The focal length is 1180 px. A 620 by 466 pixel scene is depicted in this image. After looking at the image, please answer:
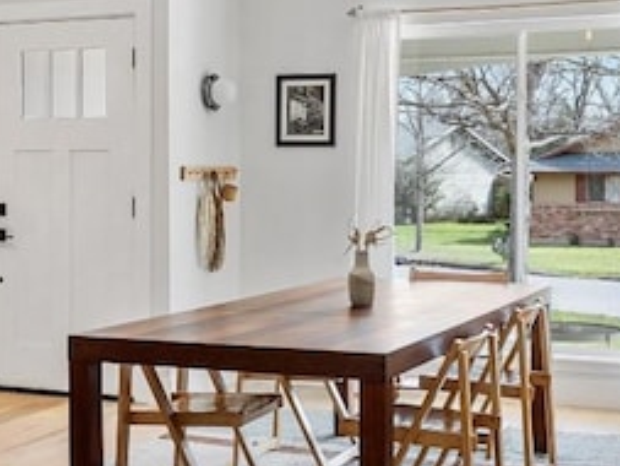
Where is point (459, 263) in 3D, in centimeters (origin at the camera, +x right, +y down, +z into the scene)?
(79, 16, 627)

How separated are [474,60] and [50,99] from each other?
7.29 feet

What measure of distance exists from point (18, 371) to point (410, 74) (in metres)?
2.61

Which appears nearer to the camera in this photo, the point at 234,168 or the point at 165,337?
the point at 165,337

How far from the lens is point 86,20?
5.90 metres

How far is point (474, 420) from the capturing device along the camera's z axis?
11.2 feet

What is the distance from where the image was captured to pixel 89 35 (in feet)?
19.4

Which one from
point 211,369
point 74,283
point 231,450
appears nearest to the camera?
point 211,369

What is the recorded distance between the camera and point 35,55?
19.9 feet

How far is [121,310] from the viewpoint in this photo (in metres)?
5.92

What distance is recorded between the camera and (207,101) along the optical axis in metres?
6.15

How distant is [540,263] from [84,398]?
11.3ft

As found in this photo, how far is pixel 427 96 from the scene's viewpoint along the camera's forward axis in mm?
6300

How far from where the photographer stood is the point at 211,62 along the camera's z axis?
20.4 feet

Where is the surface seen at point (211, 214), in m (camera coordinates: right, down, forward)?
(-0.51, -0.10, 6.10)

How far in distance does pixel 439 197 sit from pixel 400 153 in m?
0.32

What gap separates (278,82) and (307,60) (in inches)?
8.0

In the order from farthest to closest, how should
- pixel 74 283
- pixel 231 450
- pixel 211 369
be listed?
pixel 74 283, pixel 231 450, pixel 211 369

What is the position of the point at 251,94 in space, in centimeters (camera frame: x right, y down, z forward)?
(-33, -77, 650)

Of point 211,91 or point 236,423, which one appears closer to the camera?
point 236,423

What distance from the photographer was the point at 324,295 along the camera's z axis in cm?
438

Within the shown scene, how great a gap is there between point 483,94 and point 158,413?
325cm

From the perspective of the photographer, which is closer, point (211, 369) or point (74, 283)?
point (211, 369)
